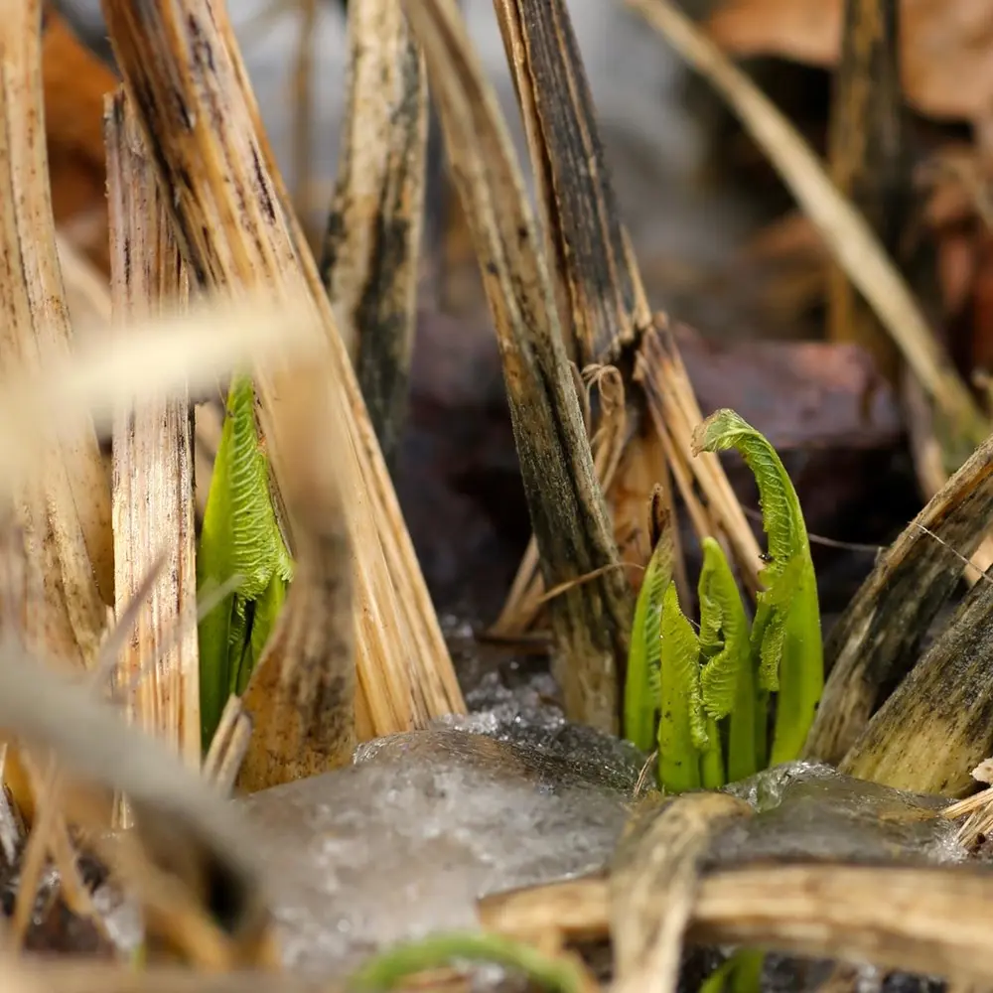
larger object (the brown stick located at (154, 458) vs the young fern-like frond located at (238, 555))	brown stick
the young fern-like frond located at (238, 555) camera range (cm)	19.6
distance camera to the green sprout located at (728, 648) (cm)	20.0
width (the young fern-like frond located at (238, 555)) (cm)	1.1
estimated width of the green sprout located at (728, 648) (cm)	2.3
